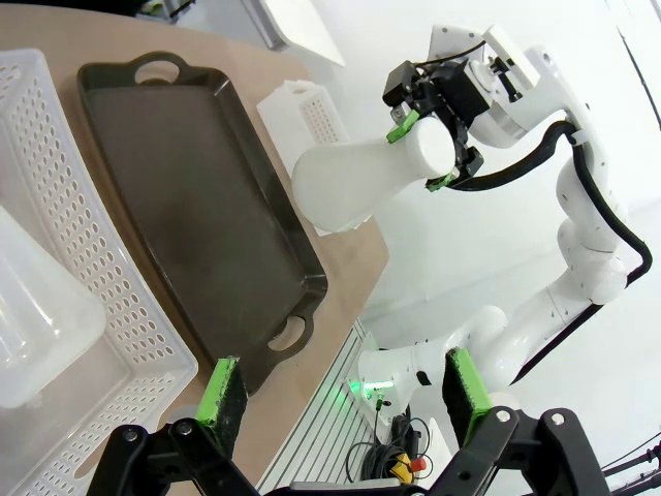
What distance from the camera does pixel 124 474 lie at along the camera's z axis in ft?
0.240

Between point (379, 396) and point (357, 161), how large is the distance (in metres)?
0.755

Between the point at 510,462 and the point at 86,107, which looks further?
the point at 86,107

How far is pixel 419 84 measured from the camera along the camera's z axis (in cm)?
33.9

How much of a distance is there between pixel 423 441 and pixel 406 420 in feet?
0.512

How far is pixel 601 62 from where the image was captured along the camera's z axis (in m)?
1.078

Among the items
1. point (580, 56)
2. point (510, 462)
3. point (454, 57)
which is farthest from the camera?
point (580, 56)

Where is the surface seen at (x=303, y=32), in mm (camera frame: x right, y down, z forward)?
(-89, -714, 1077)

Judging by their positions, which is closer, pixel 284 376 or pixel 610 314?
pixel 284 376

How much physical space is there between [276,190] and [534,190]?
4.207 feet

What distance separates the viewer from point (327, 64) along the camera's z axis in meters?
1.500

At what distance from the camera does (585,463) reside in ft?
0.224

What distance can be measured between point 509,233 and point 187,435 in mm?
1659

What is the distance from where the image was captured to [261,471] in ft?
1.209

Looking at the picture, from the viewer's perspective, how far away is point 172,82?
0.442 meters

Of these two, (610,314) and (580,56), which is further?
(610,314)

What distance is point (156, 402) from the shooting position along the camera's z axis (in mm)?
228

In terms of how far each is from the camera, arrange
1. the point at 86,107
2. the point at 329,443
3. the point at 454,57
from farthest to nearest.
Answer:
1. the point at 329,443
2. the point at 454,57
3. the point at 86,107

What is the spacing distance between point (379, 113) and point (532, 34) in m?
0.744

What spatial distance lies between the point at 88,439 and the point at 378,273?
2.525 ft

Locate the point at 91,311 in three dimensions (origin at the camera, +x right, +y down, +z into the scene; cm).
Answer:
(-16.1, 4.0, 21.5)

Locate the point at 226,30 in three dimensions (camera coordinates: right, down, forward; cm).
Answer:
(-52.3, -111.6, 161.5)

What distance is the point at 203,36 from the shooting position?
21.79 inches
